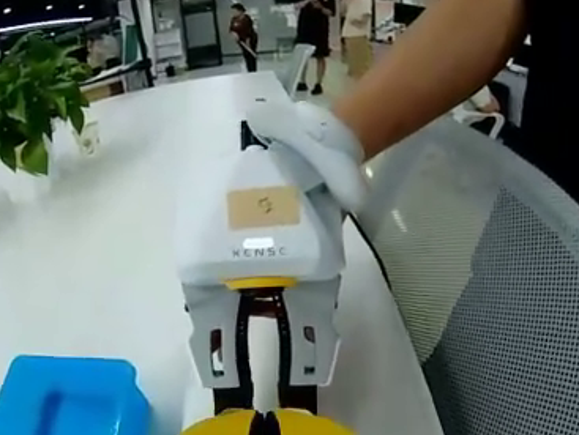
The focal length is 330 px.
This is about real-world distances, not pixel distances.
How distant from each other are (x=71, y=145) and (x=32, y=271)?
0.659 m

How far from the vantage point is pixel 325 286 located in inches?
6.92

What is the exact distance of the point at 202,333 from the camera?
16.9 centimetres

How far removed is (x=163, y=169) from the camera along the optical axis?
604 mm

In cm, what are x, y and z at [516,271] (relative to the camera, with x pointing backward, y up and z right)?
(-22.9, -3.8, 19.1)

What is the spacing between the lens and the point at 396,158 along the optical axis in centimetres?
40.3

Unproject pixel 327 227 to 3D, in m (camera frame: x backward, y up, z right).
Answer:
(-0.132, -0.004, 0.015)

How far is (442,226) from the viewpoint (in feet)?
1.126

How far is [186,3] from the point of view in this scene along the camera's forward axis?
506.9 centimetres

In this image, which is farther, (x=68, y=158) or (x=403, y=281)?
(x=68, y=158)

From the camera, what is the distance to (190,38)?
541.0 cm

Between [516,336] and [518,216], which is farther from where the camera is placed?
[518,216]

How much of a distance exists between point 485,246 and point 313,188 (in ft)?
0.783

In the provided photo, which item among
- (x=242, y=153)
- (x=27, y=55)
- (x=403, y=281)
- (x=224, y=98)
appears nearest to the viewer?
(x=242, y=153)

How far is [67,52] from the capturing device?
1.660 ft

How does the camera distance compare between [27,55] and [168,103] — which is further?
[168,103]

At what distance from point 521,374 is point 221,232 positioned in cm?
23.5

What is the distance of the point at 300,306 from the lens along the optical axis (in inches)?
6.86

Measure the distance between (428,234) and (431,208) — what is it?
2.9cm

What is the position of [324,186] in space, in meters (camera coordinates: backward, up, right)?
(-0.131, 0.012, 0.014)

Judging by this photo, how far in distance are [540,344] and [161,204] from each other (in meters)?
0.505

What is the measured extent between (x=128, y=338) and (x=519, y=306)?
0.348 m

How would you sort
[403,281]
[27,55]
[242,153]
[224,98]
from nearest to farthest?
[242,153] < [403,281] < [27,55] < [224,98]
